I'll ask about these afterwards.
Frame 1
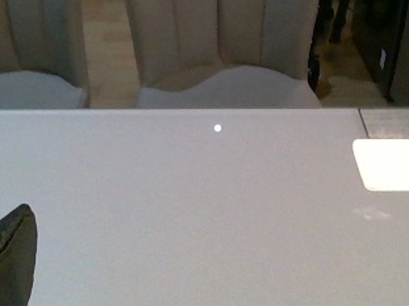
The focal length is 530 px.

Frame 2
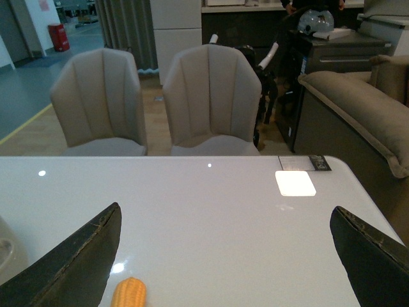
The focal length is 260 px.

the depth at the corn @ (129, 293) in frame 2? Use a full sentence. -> The distance between the lens and the corn @ (129, 293) in frame 2 is 36.1 centimetres.
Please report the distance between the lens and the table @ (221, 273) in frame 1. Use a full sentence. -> Along the camera's viewing axis, the table @ (221, 273) in frame 1 is 54.6 centimetres out.
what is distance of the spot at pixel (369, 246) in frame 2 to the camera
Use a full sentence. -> Measured from the camera, the spot at pixel (369, 246) in frame 2 is 7.9 centimetres away.
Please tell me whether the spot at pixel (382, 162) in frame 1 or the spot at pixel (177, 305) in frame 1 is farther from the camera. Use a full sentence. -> Of the spot at pixel (382, 162) in frame 1 and the spot at pixel (177, 305) in frame 1, the one farther from the camera is the spot at pixel (382, 162) in frame 1.
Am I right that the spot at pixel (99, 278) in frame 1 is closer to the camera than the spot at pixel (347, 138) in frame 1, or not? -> Yes.
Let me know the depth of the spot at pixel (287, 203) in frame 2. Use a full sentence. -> Looking through the camera, the spot at pixel (287, 203) in frame 2 is about 61.5 centimetres away.
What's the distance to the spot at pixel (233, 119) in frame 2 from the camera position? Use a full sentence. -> The estimated depth of the spot at pixel (233, 119) in frame 2 from the camera is 124.1 centimetres.
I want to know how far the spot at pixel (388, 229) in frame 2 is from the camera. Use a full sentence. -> The depth of the spot at pixel (388, 229) in frame 2 is 54.5 centimetres.
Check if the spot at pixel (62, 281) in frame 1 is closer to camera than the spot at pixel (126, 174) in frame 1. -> Yes.
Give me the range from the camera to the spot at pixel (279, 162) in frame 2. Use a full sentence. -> The distance from the camera to the spot at pixel (279, 162) in frame 2 is 76.0 centimetres.
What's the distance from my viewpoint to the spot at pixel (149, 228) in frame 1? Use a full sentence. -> Judging by eye, the spot at pixel (149, 228) in frame 1 is 60.1 centimetres from the camera.
